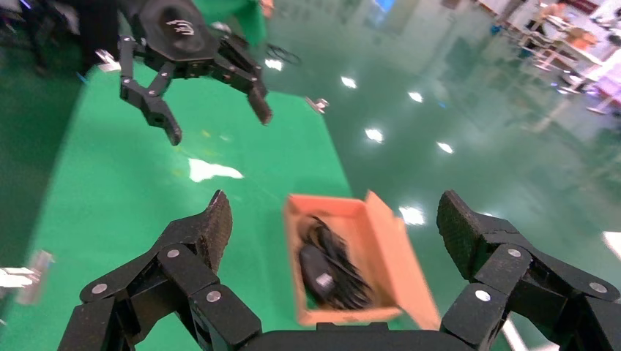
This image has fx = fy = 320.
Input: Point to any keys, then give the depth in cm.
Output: Can't see any keys
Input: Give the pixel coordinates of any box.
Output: (x=398, y=253)
